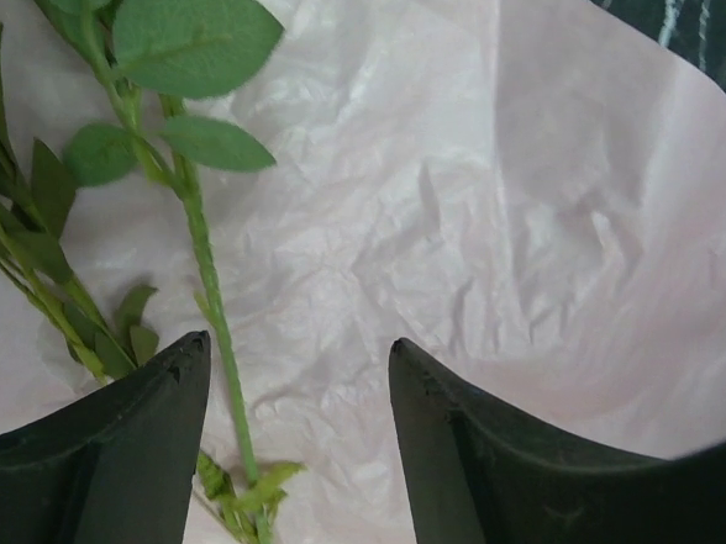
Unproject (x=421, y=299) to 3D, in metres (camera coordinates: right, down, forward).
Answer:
(0.023, 0.011, 0.222)

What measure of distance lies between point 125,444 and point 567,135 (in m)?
0.186

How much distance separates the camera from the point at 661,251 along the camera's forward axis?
0.759 ft

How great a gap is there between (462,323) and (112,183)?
0.482 ft

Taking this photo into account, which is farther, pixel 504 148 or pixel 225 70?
pixel 504 148

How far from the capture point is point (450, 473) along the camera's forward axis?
8.8 cm

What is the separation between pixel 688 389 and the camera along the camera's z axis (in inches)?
12.54

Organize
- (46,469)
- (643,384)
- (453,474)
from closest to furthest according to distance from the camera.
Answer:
1. (46,469)
2. (453,474)
3. (643,384)

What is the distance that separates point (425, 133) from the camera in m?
0.199

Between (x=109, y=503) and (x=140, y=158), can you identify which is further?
(x=140, y=158)

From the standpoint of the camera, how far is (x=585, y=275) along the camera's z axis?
22.9cm

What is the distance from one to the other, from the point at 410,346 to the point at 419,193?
0.086 m

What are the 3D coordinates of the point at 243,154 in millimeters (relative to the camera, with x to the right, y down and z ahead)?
(-34, -33, 149)

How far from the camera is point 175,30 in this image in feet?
0.414

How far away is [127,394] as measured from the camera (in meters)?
0.094

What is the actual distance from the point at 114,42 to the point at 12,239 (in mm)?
62

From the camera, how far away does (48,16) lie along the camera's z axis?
136mm

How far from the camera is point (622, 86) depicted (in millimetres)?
195

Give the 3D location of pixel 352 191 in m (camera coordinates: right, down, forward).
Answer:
(-0.004, -0.029, 0.198)

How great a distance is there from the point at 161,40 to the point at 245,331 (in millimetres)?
110

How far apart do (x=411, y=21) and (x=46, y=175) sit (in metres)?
0.128

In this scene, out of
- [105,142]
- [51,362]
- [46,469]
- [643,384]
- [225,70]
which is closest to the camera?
[46,469]

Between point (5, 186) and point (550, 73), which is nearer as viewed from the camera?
point (5, 186)
